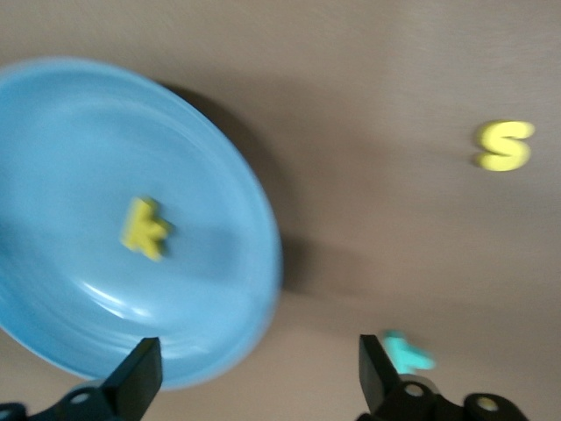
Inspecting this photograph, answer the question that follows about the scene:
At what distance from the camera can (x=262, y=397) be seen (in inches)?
9.76

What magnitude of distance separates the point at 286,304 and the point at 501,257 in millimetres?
130

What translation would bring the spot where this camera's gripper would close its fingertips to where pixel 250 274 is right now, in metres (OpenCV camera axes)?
(-0.009, -0.027, 0.036)

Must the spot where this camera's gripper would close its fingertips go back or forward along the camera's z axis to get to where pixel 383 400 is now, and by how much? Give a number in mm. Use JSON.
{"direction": "back", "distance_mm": 62}

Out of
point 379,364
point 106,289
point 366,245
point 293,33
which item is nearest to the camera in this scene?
point 379,364

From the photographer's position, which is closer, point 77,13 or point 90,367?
point 77,13

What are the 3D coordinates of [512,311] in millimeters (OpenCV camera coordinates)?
(138, 59, 203)

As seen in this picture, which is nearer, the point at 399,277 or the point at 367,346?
the point at 367,346

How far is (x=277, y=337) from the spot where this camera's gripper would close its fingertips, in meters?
0.067

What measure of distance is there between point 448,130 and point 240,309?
0.154 m

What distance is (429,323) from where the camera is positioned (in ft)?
0.694

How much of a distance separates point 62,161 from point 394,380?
8.01 inches

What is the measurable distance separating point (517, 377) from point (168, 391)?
0.244 m

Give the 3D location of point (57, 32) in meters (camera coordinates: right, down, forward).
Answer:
(-0.119, -0.096, 0.178)

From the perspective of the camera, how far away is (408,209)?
0.619 ft

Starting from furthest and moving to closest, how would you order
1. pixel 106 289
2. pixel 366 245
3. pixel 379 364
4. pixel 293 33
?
pixel 106 289 > pixel 366 245 > pixel 293 33 > pixel 379 364

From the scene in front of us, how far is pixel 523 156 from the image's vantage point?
0.565 ft

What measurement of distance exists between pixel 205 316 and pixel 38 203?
124 millimetres

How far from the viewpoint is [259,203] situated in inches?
6.75

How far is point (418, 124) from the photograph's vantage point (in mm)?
173

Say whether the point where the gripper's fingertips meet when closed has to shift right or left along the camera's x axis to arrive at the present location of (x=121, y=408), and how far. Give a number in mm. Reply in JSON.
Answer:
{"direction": "left", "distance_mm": 43}

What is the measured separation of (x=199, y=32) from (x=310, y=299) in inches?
6.43

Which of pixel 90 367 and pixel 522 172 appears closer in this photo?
pixel 522 172

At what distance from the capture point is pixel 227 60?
0.173m

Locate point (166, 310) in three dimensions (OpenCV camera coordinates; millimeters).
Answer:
(-77, 64, 223)

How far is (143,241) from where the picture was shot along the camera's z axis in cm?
20.0

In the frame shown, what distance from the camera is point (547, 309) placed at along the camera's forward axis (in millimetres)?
200
